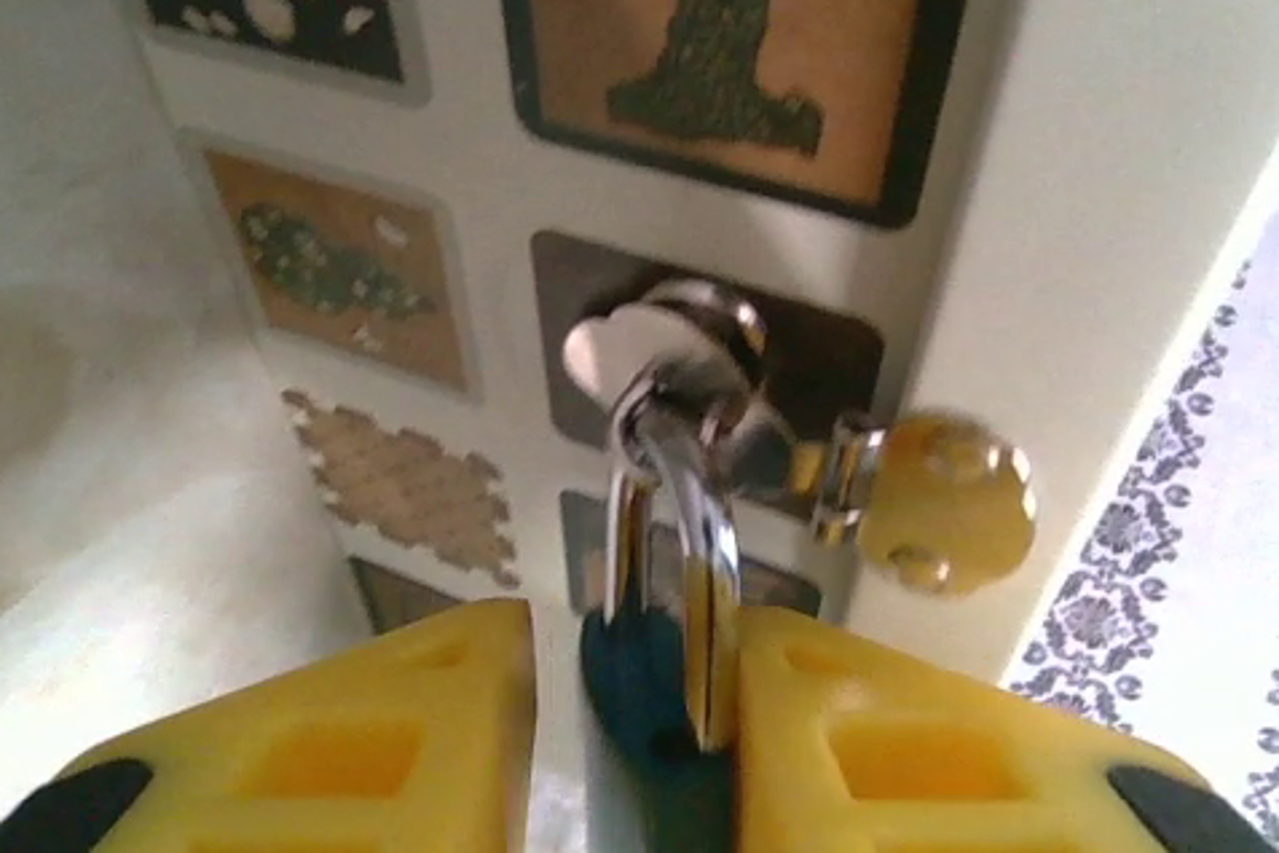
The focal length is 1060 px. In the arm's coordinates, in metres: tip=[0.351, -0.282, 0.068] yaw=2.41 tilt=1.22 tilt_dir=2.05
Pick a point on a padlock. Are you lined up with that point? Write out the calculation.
Padlock: pixel (660, 760)
Spot straight below the gripper: (149, 469)
Offset right in the image ≈ -0.010 m, after correcting for the viewing angle (in raw pixels, the point is right of the landing spot)
Offset up in the image ≈ 0.010 m, after correcting for the viewing angle (in raw pixels, the point is below the landing spot)
Image right, in the arm's axes = (cos(yaw), sin(yaw)) = (cos(2.41), sin(2.41)) = (-0.744, 0.668)
Image up, in the arm's axes = (-sin(yaw), cos(yaw)) = (-0.668, -0.744)
Move = offset right · image right + offset up · image up = -0.010 · (-0.744, 0.668) + 0.010 · (-0.668, -0.744) = (0.001, -0.014) m
New position = tip + move = (0.351, -0.282) + (0.001, -0.014) = (0.352, -0.296) m
Length of the move = √(0.001² + (-0.014)²) = 0.014 m
Lined up (within 0.02 m)? 0.014 < 0.02, so yes
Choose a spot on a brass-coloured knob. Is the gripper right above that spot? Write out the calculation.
Brass-coloured knob: pixel (950, 500)
Spot straight below the gripper: (149, 469)
Offset right in the image ≈ 0.008 m
Offset up in the image ≈ 0.027 m, after correcting for the viewing angle (in raw pixels, the point is below the landing spot)
Image right, in the arm's axes = (cos(yaw), sin(yaw)) = (cos(2.41), sin(2.41)) = (-0.744, 0.668)
Image up, in the arm's axes = (-sin(yaw), cos(yaw)) = (-0.668, -0.744)
Move = offset right · image right + offset up · image up = 0.008 · (-0.744, 0.668) + 0.027 · (-0.668, -0.744) = (-0.024, -0.015) m
New position = tip + move = (0.351, -0.282) + (-0.024, -0.015) = (0.327, -0.297) m
Length of the move = √((-0.024)² + (-0.015)²) = 0.028 m
Lined up (within 0.02 m)? 0.028 ≥ 0.02, so no
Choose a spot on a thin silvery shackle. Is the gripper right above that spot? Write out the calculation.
Thin silvery shackle: pixel (690, 545)
Spot straight below the gripper: (149, 469)
Offset right in the image ≈ 0.000 m
Offset up in the image ≈ 0.024 m, after correcting for the viewing angle (in raw pixels, the point is below the landing spot)
Image right, in the arm's axes = (cos(yaw), sin(yaw)) = (cos(2.41), sin(2.41)) = (-0.744, 0.668)
Image up, in the arm's axes = (-sin(yaw), cos(yaw)) = (-0.668, -0.744)
Move = offset right · image right + offset up · image up = 0.000 · (-0.744, 0.668) + 0.024 · (-0.668, -0.744) = (-0.016, -0.018) m
New position = tip + move = (0.351, -0.282) + (-0.016, -0.018) = (0.335, -0.300) m
Length of the move = √((-0.016)² + (-0.018)²) = 0.024 m
Lined up (within 0.02 m)? 0.024 ≥ 0.02, so no
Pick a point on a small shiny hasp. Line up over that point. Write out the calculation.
Small shiny hasp: pixel (663, 339)
Spot straight below the gripper: (149, 469)
Offset right in the image ≈ 0.012 m
Offset up in the image ≈ 0.031 m
Image right, in the arm's axes = (cos(yaw), sin(yaw)) = (cos(2.41), sin(2.41)) = (-0.744, 0.668)
Image up, in the arm's axes = (-sin(yaw), cos(yaw)) = (-0.668, -0.744)
Move = offset right · image right + offset up · image up = 0.012 · (-0.744, 0.668) + 0.031 · (-0.668, -0.744) = (-0.030, -0.015) m
New position = tip + move = (0.351, -0.282) + (-0.030, -0.015) = (0.321, -0.297) m
Length of the move = √((-0.030)² + (-0.015)²) = 0.034 m
Lined up already (within 0.02 m)? 0.034 ≥ 0.02, so no
